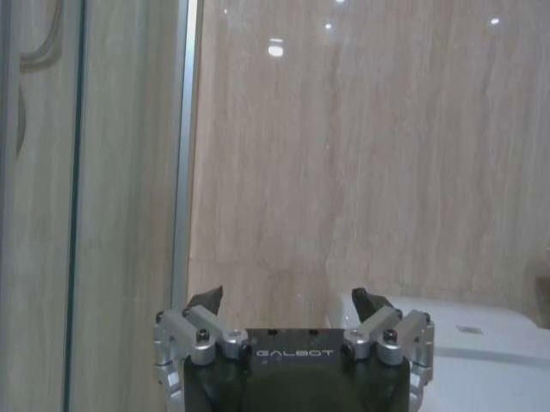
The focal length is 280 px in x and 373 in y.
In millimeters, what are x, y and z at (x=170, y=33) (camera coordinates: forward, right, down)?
(676, -251, -313)

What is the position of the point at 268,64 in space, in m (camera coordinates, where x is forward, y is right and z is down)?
(0.727, -0.016, -0.276)

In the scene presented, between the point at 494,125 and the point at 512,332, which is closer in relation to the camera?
the point at 512,332

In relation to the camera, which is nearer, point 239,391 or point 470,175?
point 239,391

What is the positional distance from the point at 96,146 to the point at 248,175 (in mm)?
366

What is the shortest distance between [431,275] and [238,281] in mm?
514

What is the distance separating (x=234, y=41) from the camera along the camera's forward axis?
0.73m

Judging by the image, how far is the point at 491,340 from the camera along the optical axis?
0.48 m

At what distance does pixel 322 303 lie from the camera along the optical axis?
736 millimetres

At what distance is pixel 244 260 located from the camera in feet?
2.40

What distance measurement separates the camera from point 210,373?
124 mm

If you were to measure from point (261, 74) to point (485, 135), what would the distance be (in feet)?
1.99

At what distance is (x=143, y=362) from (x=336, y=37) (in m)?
0.77

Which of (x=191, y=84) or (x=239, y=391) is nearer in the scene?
(x=239, y=391)

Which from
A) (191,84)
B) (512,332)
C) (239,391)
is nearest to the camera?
(239,391)

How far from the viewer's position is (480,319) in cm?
53.6

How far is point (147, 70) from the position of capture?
0.68 metres

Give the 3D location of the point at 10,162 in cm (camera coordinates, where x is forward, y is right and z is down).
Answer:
(72.5, -68.0, -8.3)

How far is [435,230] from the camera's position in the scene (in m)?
0.73

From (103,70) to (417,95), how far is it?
2.586 ft

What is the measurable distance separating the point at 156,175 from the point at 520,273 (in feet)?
3.17

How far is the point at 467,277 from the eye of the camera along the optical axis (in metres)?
0.74

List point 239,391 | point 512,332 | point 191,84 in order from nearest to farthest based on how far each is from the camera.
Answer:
point 239,391 < point 512,332 < point 191,84
